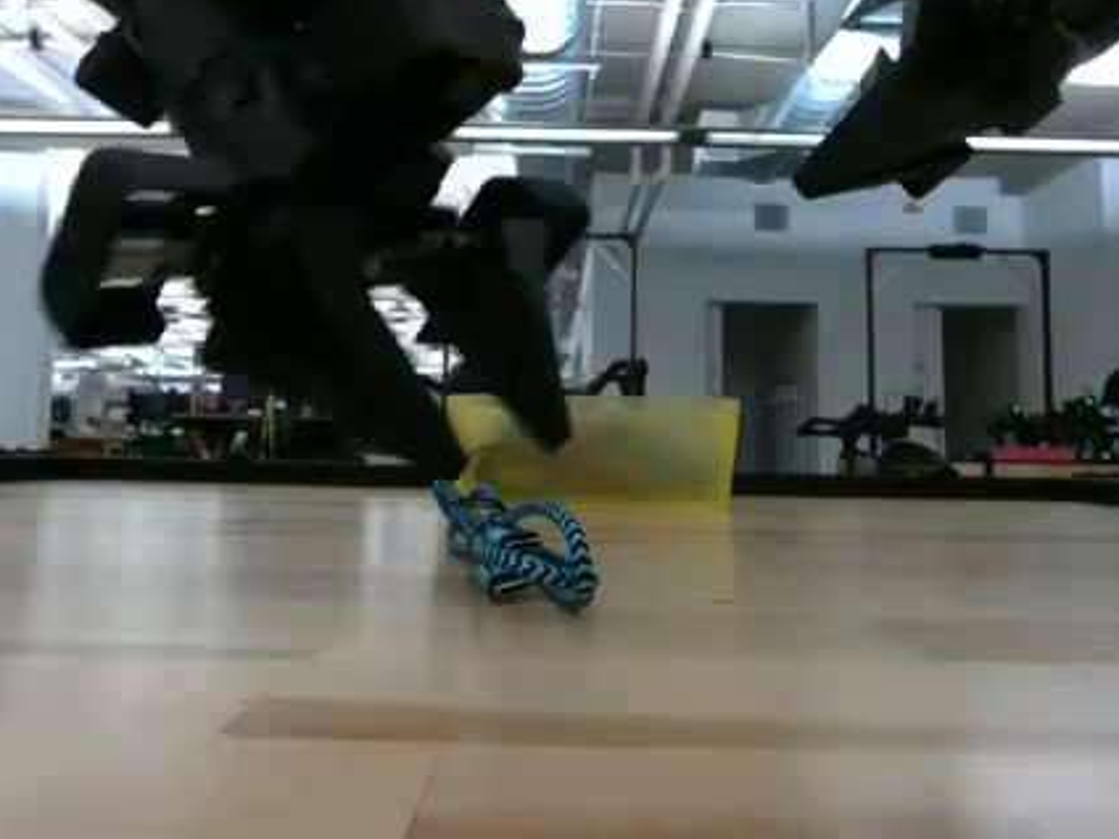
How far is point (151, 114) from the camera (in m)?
0.33
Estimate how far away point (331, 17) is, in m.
0.24
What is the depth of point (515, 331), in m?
0.28
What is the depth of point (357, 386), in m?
0.23
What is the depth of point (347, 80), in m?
0.24
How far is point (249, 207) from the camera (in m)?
0.22
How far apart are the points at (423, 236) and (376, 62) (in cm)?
7.2
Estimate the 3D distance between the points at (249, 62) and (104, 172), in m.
0.09
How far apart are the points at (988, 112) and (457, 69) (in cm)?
19.0
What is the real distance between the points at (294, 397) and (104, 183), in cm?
7.7
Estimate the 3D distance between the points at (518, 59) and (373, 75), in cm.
4.3
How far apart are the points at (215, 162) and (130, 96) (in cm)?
14.0
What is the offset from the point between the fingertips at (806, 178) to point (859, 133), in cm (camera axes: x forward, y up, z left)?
-1.8, 1.3, -1.4
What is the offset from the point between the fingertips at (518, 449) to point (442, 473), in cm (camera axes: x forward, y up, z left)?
-1.7, -0.5, 2.0
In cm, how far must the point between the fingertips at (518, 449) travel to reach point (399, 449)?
3.5
